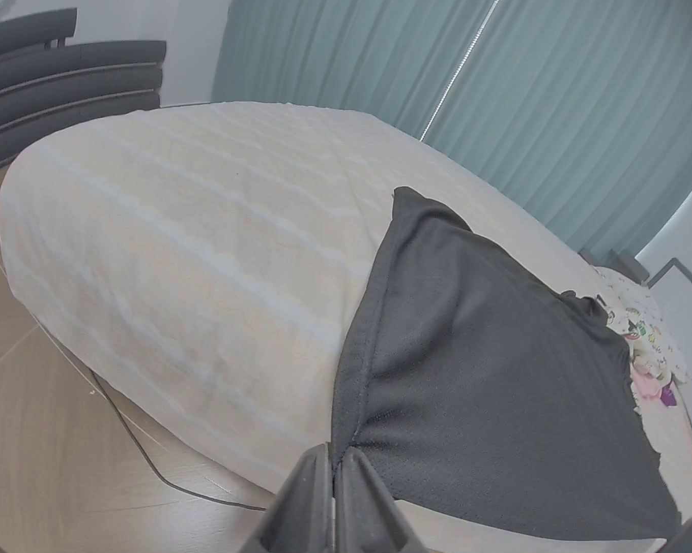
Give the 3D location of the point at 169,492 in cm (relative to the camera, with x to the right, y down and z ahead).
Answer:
(-30.8, 36.6, 30.6)

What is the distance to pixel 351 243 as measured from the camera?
10.15 inches

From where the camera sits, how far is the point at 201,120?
38.4cm

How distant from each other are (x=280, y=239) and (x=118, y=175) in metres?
0.18

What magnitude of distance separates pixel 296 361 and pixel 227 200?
168 millimetres

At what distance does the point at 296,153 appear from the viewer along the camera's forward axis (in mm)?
399

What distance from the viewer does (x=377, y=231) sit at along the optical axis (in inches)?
11.77

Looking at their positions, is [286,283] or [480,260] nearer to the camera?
[286,283]

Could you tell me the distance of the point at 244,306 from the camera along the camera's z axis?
164 mm

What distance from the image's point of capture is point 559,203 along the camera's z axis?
1.44 meters

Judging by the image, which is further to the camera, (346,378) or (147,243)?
(147,243)

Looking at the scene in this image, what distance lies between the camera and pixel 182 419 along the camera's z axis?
19.3 centimetres

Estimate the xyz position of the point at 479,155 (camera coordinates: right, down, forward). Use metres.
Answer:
(0.818, -0.762, 1.502)

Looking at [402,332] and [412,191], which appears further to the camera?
[412,191]

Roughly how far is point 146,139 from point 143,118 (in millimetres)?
97

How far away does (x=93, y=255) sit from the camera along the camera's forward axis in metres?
0.16

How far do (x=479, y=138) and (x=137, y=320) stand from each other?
1.83 m

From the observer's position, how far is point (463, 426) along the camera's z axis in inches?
5.62

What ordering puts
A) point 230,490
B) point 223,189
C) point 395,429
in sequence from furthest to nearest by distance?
point 230,490 > point 223,189 > point 395,429

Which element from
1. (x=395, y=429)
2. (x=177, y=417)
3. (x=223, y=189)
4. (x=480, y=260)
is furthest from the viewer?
(x=480, y=260)

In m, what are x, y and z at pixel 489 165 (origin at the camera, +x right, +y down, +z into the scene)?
(0.886, -0.709, 1.508)

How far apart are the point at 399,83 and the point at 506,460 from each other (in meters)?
1.89

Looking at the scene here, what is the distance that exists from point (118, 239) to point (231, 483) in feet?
1.47
